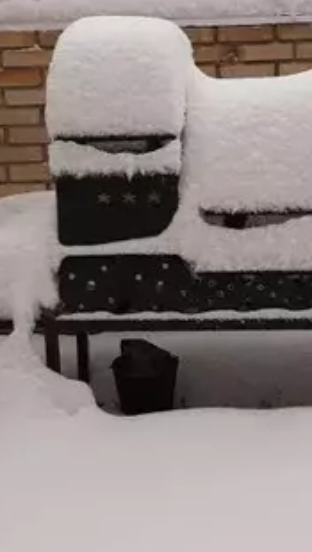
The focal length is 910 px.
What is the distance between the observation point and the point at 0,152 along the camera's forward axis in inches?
170

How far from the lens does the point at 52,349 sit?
339 cm

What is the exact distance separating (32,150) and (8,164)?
0.14 m

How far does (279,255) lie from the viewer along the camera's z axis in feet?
10.2

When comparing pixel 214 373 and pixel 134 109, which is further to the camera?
pixel 214 373

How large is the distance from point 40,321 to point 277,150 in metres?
1.02

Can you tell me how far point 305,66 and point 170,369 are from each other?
1.58m

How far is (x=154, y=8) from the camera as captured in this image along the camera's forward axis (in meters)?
4.10

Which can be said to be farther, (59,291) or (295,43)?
(295,43)

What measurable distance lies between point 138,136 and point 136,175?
0.14 metres

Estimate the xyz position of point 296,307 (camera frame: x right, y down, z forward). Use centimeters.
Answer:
(49, 11, 316)

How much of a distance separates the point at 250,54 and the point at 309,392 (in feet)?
5.12

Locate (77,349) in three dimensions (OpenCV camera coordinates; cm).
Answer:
(-32, 30, 376)

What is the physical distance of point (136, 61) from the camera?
3072 millimetres

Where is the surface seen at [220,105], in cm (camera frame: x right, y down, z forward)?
(23, -61, 324)

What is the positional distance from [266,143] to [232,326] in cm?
65

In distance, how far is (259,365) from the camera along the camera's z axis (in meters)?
3.91

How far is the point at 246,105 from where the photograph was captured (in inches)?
126

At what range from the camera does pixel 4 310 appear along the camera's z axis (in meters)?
3.27

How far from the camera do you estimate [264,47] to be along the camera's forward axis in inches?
162
